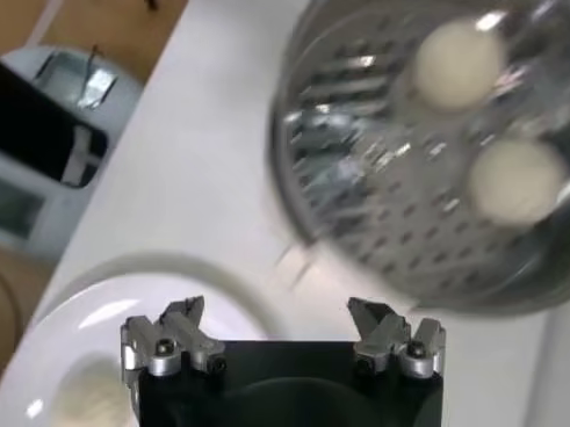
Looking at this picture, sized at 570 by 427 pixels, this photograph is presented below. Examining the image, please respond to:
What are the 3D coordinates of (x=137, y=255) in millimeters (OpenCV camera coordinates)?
(-178, 51, 453)

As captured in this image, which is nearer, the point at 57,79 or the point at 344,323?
the point at 344,323

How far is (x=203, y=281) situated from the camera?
18.05 inches

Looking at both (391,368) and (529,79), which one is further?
(529,79)

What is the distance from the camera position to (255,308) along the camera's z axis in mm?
461

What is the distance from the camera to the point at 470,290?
0.346 m

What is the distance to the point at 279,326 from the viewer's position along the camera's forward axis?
461 mm

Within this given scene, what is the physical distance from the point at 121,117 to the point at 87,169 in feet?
0.563

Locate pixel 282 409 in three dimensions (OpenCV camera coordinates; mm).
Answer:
(-1, 63, 123)

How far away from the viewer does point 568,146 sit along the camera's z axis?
1.177 feet

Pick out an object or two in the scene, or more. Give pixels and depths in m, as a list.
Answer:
- plate baozi (85, 390): 0.387 m
- steamer (372, 221): 0.346 m

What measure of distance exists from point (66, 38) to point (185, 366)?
4.921 ft

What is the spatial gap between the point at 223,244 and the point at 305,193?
0.552 ft

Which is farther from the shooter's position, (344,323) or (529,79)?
(344,323)

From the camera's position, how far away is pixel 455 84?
34.4 centimetres

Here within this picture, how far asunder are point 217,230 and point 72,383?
232 millimetres

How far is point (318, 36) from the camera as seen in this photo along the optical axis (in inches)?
14.00

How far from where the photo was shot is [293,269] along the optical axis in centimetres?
47.6
